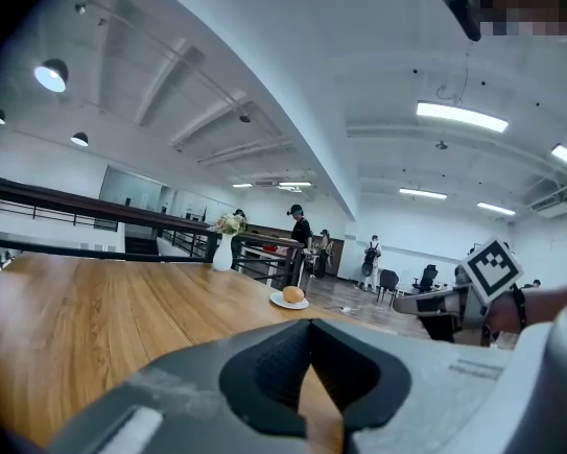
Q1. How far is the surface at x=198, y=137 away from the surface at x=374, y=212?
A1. about 616cm

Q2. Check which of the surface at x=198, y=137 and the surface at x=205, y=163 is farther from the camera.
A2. the surface at x=205, y=163

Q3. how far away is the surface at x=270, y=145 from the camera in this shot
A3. about 404cm

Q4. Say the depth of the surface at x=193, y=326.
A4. about 31cm

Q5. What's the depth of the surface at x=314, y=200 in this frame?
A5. about 577cm

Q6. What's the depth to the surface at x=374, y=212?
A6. about 463cm

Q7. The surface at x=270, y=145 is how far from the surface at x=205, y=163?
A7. about 349cm

